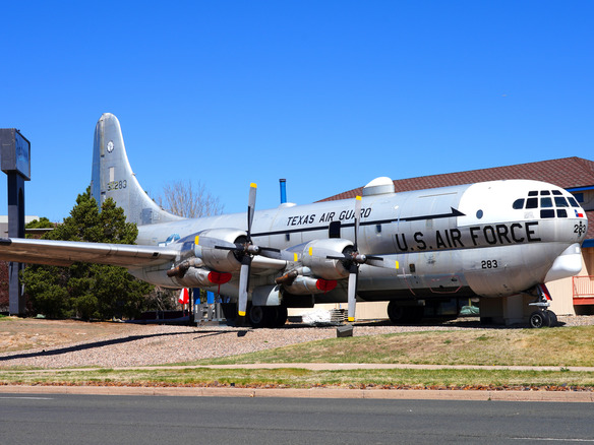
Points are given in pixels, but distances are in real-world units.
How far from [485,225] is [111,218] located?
70.3 feet

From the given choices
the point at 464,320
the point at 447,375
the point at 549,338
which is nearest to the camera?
the point at 447,375

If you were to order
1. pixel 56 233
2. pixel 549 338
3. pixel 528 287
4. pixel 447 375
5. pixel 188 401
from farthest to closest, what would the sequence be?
pixel 56 233 > pixel 528 287 > pixel 549 338 > pixel 447 375 > pixel 188 401

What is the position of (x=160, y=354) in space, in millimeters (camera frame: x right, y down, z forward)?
(-4286, 4127, 24076)

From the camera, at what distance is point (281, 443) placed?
873 cm

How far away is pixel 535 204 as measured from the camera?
81.8 ft

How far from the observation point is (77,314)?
42436mm

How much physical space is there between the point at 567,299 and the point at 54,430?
2661 cm

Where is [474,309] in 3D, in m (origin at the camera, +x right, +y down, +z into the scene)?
(8.55, 4.19, 37.13)

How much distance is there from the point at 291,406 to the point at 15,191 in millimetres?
27744

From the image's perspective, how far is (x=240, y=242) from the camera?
28.5 m

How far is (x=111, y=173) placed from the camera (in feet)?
137

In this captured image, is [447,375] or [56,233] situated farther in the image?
[56,233]

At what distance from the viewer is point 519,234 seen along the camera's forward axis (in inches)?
978

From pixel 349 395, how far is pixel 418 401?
150 centimetres

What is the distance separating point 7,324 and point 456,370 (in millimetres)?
20977

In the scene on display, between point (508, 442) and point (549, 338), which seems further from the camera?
point (549, 338)

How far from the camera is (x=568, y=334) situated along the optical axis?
20088 millimetres

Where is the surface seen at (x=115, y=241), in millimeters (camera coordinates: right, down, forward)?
(-9356, 970, 39583)

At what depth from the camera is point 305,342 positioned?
2357cm

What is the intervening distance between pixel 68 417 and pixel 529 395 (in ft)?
24.7

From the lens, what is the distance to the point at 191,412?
1185 centimetres

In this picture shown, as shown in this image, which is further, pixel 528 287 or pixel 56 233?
pixel 56 233
